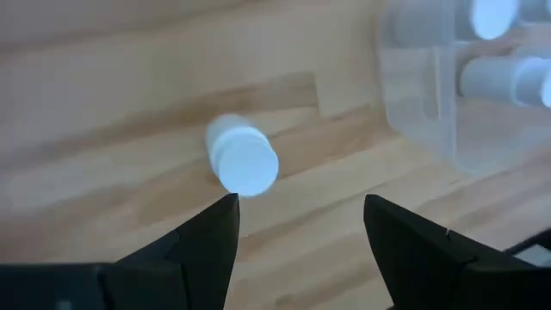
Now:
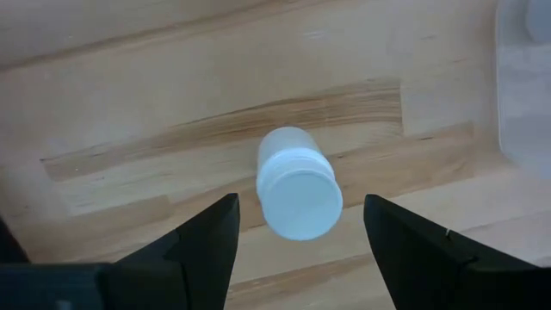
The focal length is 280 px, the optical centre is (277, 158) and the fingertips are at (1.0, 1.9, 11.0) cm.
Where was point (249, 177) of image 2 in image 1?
[200, 159]
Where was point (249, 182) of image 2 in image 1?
[199, 164]
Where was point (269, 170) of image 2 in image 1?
[220, 145]
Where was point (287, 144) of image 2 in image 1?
[232, 125]
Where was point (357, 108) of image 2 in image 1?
[282, 96]
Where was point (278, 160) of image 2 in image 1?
[227, 137]
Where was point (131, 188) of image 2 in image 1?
[88, 177]
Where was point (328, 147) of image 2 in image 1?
[263, 129]
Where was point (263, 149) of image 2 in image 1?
[211, 132]
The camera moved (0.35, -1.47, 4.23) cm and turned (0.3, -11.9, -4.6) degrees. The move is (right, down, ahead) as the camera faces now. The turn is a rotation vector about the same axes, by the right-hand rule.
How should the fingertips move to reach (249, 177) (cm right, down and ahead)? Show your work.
Match in image 1: (200, 159)
Lens distortion: small
Corrected for the turn = (200, 159) rotated by (-0.3, 11.9, 4.6) degrees = (260, 157)
Parallax in y = 157 - 177 = -20 px
Pixels from centre = 157 - 158 = -1 px
Depth = (focal length × move down - pixels from centre × move ahead) / parallax = (280 × (-1.47) - (-1) × 4.23) / (-20) = (-411.6 - (-4.23)) / (-20) = -407.37 / (-20) = 20.4 cm
Right of the camera = (x - centre x) × depth / focal length = (249 - 277) × 20.4 / 280 = -2.0 cm
Down from the camera = (y - centre y) × depth / focal length = (177 - 158) × 20.4 / 280 = 1.4 cm
From the fingertips = (right, down, depth) - fingertips = (-2.0, 1.4, 20.4) - (1.0, 1.9, 11.0) = (-3.0, -0.5, 9.4) cm
Between the fingers? no
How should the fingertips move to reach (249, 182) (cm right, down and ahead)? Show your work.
Match in image 1: (199, 164)
Lens distortion: small
Corrected for the turn = (199, 164) rotated by (-0.3, 11.9, 4.6) degrees = (259, 161)
Parallax in y = 161 - 182 = -21 px
Pixels from centre = 161 - 158 = 3 px
Depth = (focal length × move down - pixels from centre × move ahead) / parallax = (280 × (-1.47) - 3 × 4.23) / (-21) = (-411.6 - 12.69) / (-21) = -424.29 / (-21) = 20.2 cm
Right of the camera = (x - centre x) × depth / focal length = (249 - 277) × 20.2 / 280 = -2.0 cm
Down from the camera = (y - centre y) × depth / focal length = (182 - 158) × 20.2 / 280 = 1.7 cm
From the fingertips = (right, down, depth) - fingertips = (-2.0, 1.7, 20.2) - (1.0, 1.9, 11.0) = (-3.0, -0.2, 9.2) cm
Between the fingers? no
